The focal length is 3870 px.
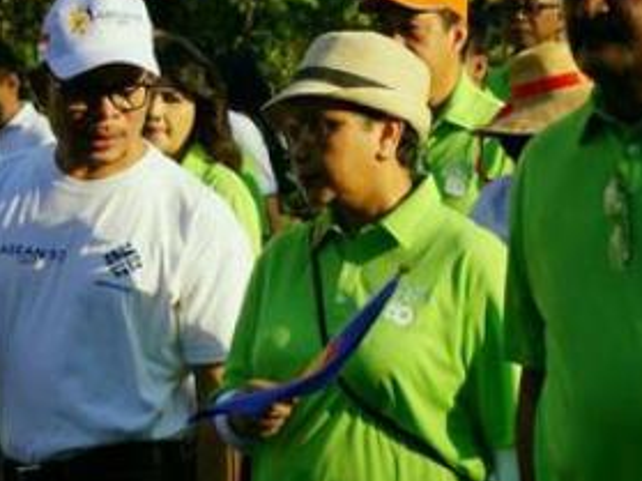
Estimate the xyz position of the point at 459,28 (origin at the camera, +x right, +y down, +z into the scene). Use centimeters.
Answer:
(43, -66, 1213)

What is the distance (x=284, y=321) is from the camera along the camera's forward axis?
8.01 meters

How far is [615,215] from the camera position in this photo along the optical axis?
20.6 feet

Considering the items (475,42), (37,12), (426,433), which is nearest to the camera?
(426,433)

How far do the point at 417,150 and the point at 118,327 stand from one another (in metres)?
0.84

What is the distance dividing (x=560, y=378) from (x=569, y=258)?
0.20 m

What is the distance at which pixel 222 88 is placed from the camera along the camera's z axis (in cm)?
1217

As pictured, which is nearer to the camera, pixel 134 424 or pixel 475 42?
pixel 134 424

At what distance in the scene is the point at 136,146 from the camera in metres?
8.81

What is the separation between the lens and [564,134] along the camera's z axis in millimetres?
6527

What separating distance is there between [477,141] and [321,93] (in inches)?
136

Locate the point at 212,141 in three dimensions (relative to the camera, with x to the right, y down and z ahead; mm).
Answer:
(-338, -309, 12089)

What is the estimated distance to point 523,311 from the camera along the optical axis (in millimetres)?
6669

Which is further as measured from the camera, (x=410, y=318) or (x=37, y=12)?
(x=37, y=12)

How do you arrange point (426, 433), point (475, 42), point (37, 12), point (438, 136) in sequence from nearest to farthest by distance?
point (426, 433), point (438, 136), point (475, 42), point (37, 12)

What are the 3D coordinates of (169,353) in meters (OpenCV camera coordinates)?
(-0.34, 0.26, 8.77)

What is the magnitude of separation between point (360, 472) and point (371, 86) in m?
0.85

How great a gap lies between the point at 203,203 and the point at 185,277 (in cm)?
19

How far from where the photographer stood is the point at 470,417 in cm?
794

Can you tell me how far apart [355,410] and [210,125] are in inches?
170

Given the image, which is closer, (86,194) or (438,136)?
(86,194)

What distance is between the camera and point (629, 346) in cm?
624

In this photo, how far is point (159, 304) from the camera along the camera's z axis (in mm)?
8720
